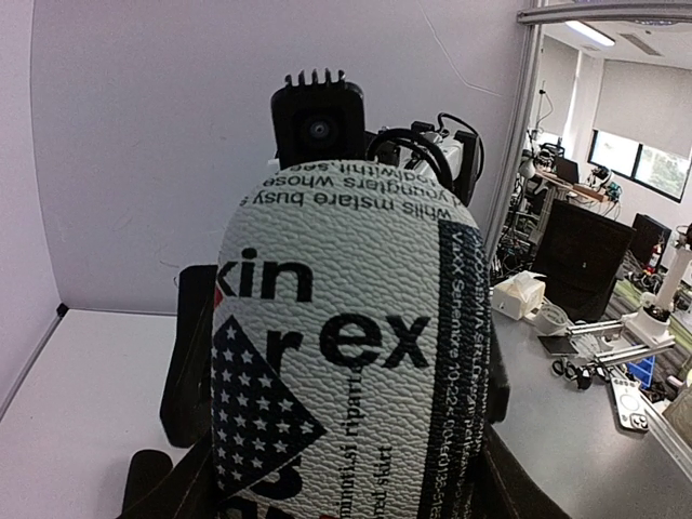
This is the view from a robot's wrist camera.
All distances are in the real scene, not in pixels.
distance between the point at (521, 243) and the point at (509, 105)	2497 millimeters
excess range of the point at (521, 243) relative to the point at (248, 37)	2318 millimeters
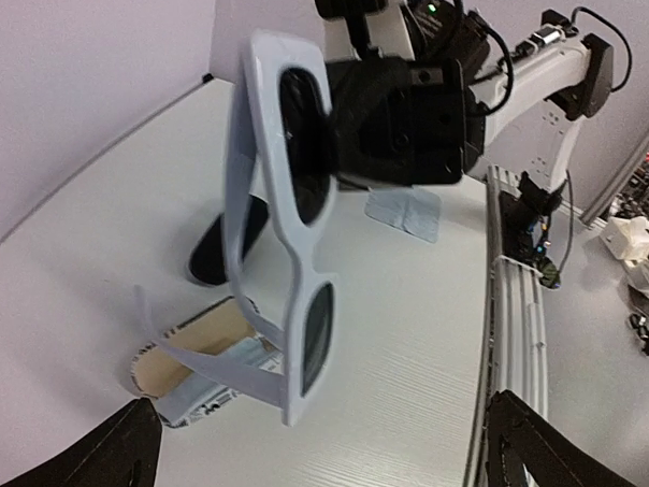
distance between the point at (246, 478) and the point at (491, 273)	501 millimeters
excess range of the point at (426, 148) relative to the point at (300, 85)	72 millimeters
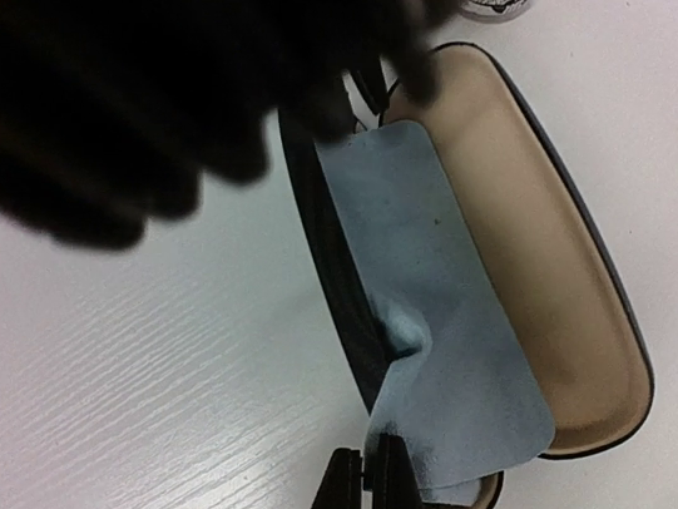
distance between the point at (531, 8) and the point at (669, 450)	256 millimeters
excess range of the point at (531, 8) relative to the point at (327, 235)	95 millimeters
